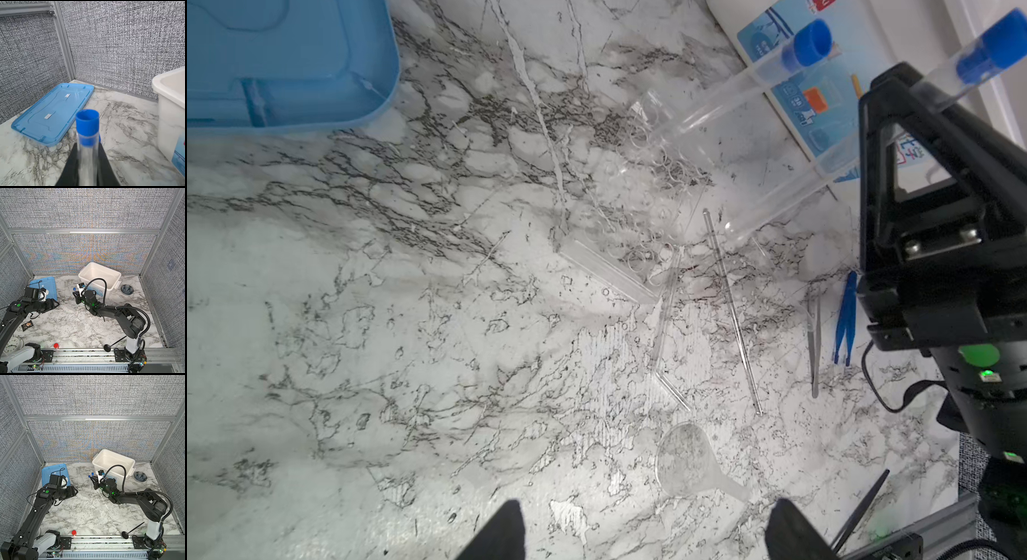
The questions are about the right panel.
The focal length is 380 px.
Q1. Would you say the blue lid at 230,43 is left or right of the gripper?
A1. From what I can see, left.

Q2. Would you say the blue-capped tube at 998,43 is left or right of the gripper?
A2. From what I can see, right.

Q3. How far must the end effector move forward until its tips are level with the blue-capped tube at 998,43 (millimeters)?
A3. About 97 mm along the axis.

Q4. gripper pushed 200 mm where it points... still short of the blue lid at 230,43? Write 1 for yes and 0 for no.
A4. 0

